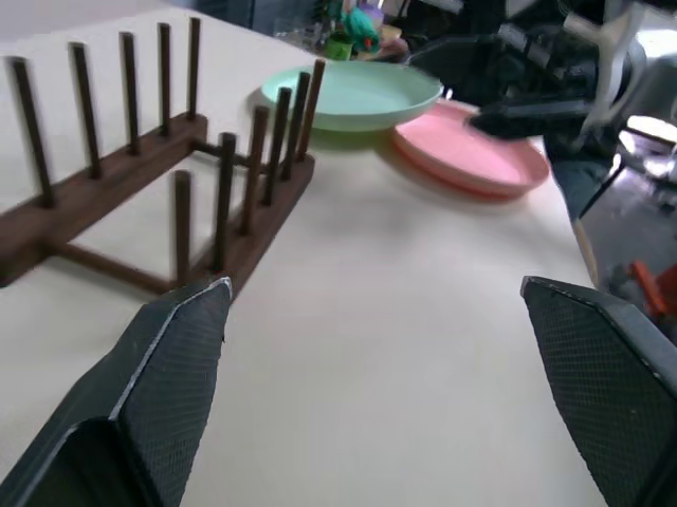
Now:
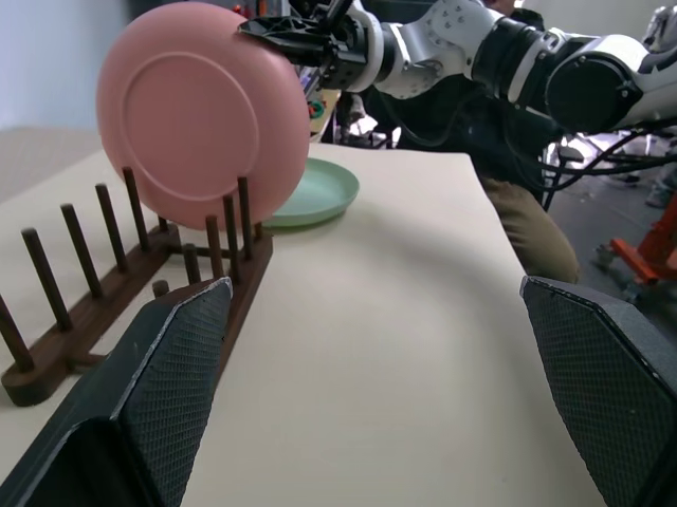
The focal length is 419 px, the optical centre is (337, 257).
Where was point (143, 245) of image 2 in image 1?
[164, 129]
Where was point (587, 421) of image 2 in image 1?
on the gripper
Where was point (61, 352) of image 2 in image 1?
[38, 232]
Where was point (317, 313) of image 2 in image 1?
[351, 264]
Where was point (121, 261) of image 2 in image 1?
[133, 142]
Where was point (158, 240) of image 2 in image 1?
[182, 128]
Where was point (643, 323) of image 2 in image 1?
on the gripper
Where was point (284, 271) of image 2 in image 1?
[319, 205]
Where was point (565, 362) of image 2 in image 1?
on the gripper
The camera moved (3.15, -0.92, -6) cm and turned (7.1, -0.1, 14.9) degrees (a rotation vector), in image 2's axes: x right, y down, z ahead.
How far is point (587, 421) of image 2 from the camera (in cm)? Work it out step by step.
Same point in image 1: it moves with the camera, so can't triangulate
Depth ≈ 7.7 cm
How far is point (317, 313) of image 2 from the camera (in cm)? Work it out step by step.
Same point in image 1: (351, 264)
Lens distortion: small
Without the rotation = (351, 264) rotated by (-7.1, 0.1, -14.9) degrees = (360, 312)
Shift in x = 360 - 317 = 43 px
Pixels from centre = 360 - 337 = 23 px
Depth = (focal length · move right - pixels from centre · move ahead) / shift = (419 · 3.15 - 23 · (-6)) / 43 = (1319.85 - (-138)) / 43 = 1457.85 / 43 = 33.9 cm
